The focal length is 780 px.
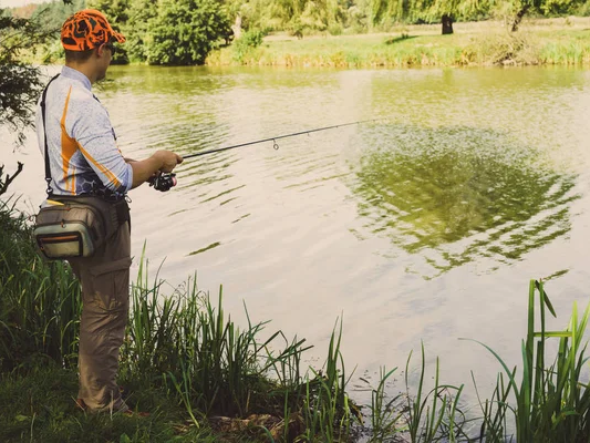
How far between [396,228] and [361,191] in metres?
2.07

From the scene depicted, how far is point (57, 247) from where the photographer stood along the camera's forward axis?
3.23 meters

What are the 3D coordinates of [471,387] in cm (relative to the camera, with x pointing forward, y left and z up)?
(500, -113, -107)

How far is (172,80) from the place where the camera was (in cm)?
3250

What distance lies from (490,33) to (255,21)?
18.6 metres

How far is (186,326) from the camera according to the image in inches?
167

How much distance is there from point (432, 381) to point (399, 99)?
674 inches

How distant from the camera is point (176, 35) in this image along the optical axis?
45630mm

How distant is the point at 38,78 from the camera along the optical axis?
7.18 m

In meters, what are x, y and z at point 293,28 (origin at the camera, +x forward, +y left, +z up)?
(47.09, 0.07, 11.73)

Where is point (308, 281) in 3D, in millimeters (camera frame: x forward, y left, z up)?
(7152, -122, -556)

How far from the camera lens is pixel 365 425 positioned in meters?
4.27

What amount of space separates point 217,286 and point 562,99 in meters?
15.1

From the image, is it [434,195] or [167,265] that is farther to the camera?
[434,195]

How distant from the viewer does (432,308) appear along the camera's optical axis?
6.39 metres

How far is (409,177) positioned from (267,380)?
7.75 metres

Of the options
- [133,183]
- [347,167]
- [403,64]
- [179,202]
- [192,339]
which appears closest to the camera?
[133,183]

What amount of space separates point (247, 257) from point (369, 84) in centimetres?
1906

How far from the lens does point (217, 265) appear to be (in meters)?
7.66

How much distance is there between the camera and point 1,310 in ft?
14.5

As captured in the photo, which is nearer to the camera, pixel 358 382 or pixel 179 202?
pixel 358 382

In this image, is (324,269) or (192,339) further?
(324,269)

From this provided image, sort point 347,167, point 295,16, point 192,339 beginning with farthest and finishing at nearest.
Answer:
point 295,16 > point 347,167 > point 192,339
